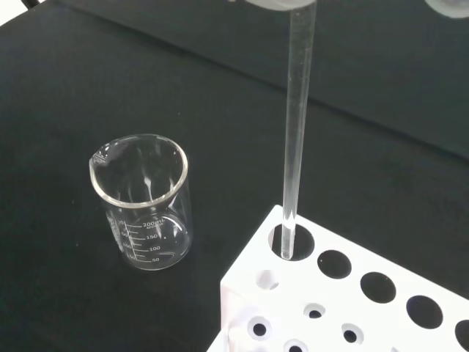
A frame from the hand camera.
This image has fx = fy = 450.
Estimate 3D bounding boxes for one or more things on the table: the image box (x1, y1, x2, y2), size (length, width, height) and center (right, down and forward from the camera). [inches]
1. clear glass beaker: [89, 134, 193, 271]; [2.7, 2.6, 3.9]; [-2.7, 1.0, 14.2] in

